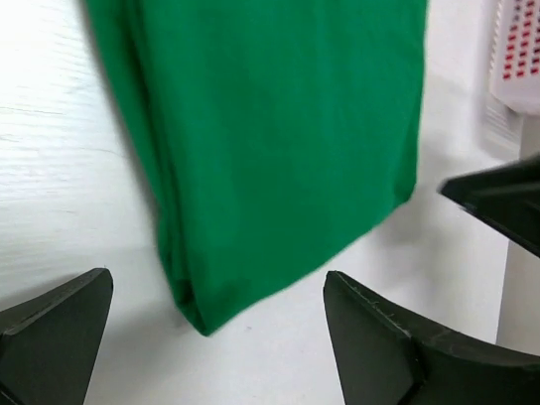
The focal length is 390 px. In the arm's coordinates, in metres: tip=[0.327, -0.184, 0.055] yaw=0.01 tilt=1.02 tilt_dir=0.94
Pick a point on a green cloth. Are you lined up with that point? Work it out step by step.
Green cloth: at (269, 106)
Where the gripper would land if lowered vertically: (158, 261)
Offset right in the picture ≈ 0.063 m
Offset up in the picture ≈ 0.076 m
Picture right, in the arm's axes = (cos(yaw), sin(yaw)) = (cos(0.01), sin(0.01)) = (1.000, 0.010)
Picture up, in the arm's axes = (-sin(yaw), cos(yaw)) = (-0.010, 1.000)
Move = offset right * picture right + offset up * picture up = 0.063 * (1.000, 0.010) + 0.076 * (-0.010, 1.000) = (0.062, 0.077) m
Goal = tip + move = (0.327, -0.184) + (0.062, 0.077) = (0.389, -0.107) m
Length of the move = sqrt(0.062^2 + 0.077^2) = 0.099 m
Lined up (within 0.02 m)? 0.099 >= 0.02, so no
